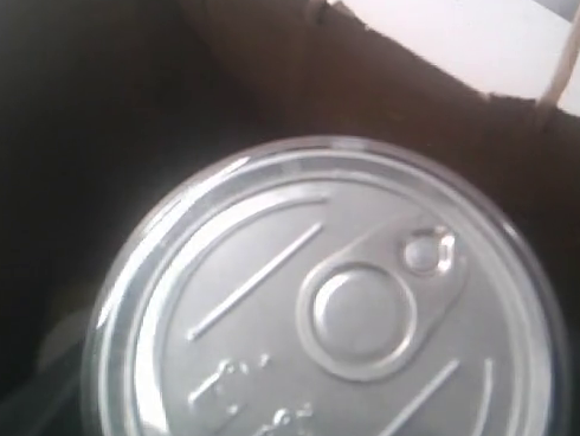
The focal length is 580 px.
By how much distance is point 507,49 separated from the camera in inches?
20.38

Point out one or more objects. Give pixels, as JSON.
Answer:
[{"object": "bag", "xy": [232, 44]}, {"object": "silver pull-tab can", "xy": [326, 329]}]

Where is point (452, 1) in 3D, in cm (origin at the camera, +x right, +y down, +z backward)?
(15.3, -20.3, -53.9)

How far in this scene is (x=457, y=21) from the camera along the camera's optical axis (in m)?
0.527

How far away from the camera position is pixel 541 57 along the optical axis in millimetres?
517

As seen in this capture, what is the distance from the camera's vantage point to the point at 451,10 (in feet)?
1.751

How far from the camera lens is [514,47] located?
519 millimetres

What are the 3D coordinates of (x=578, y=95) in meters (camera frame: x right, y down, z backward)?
(0.252, -0.107, -0.500)

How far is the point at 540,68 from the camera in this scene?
0.511 m

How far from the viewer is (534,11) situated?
545 mm

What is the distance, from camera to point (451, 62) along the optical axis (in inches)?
19.88
